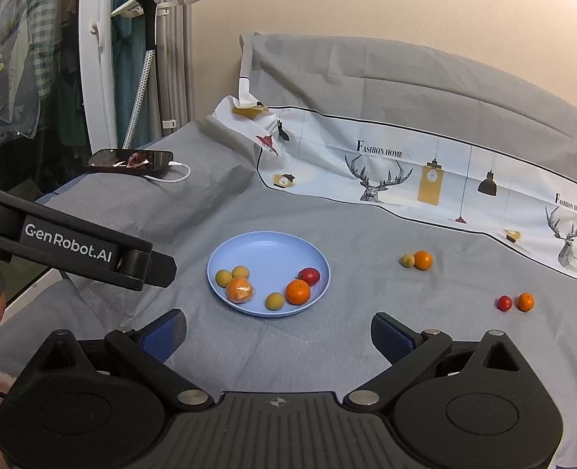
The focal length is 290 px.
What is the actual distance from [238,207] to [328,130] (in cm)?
32.2

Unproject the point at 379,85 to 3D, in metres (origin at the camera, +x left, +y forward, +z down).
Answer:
(-0.236, 0.653, -0.385)

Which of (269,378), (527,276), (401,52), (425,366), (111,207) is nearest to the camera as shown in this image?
(425,366)

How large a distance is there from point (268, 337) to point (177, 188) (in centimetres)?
27.6

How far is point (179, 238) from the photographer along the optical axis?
491 millimetres

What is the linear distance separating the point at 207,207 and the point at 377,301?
0.35m

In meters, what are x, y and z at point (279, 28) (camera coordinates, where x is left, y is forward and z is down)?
(0.025, 0.794, -0.693)

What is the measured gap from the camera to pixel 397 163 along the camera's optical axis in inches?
27.97

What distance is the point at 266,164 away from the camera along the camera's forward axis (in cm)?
71.9

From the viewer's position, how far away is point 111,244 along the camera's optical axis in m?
0.11

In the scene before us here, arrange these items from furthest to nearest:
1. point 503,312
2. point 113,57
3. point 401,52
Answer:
point 113,57
point 401,52
point 503,312

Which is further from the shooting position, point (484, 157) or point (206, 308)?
point (484, 157)

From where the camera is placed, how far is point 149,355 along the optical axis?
70 millimetres

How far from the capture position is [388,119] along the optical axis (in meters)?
0.68

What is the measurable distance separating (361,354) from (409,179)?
1.718ft

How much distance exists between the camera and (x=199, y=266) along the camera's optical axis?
46.3 cm

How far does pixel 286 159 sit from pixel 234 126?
189mm

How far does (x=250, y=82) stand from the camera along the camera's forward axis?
0.70 meters

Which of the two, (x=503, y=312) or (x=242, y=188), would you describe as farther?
(x=242, y=188)

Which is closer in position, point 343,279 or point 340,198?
point 343,279

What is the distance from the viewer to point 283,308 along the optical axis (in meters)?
0.41

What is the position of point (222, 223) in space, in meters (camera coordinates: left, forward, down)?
(0.136, 0.583, -0.023)

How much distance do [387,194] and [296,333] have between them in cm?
49.2
